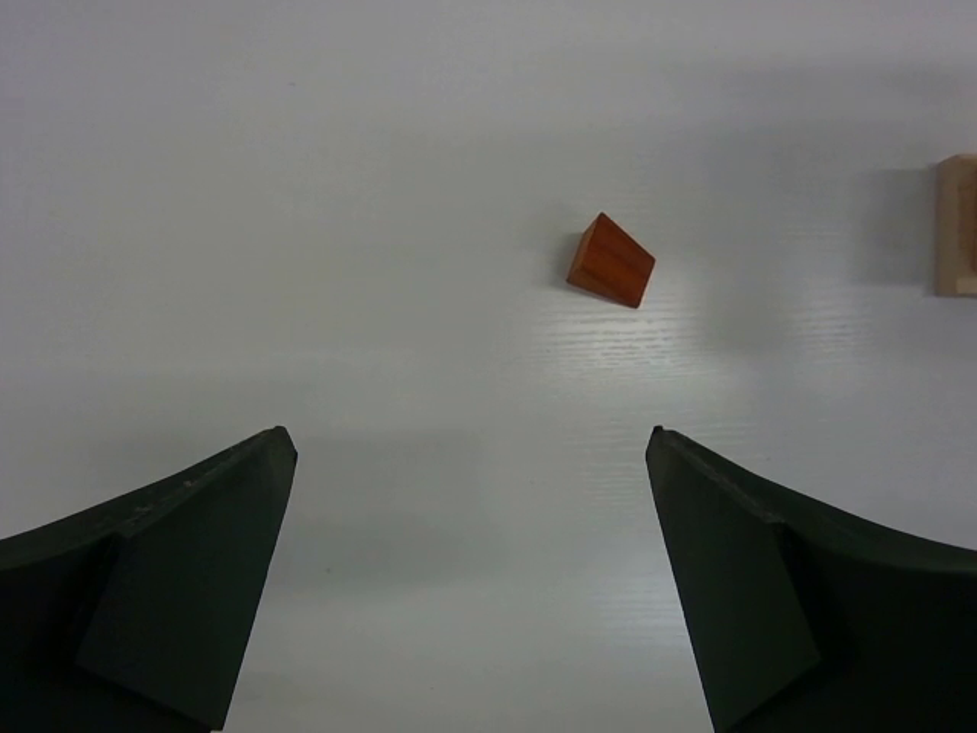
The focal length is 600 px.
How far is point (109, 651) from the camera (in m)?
0.078
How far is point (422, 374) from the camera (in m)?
0.317
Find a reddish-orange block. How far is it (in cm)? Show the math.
Position in the image: (612, 266)
Opposite edges: (601, 296), (625, 233)
Size in pixels = √((625 − 601)² + (296 − 233)²) = 67 px
Actual size ≈ 3.3 cm
Depth = focal length × actual size ÷ size in pixels = 600 × 3.3 ÷ 67 = 29.6 cm
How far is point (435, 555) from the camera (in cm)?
31.6
